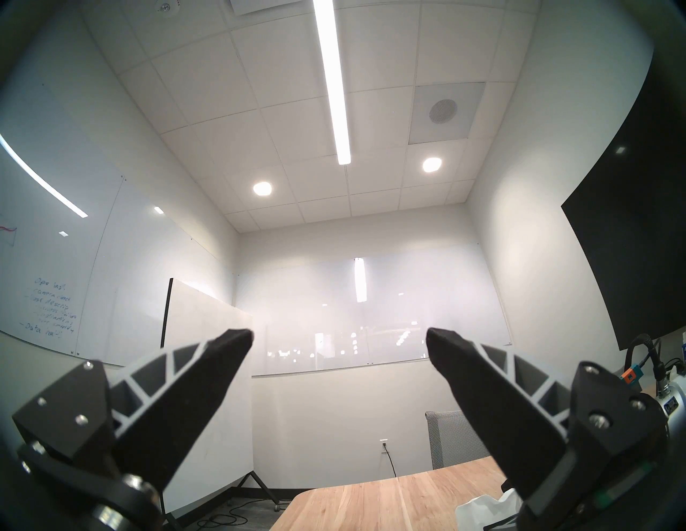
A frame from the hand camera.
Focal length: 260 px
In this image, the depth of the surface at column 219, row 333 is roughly 2.1 m.
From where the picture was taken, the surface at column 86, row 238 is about 1.3 m away.
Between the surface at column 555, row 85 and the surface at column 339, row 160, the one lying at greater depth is the surface at column 339, row 160.
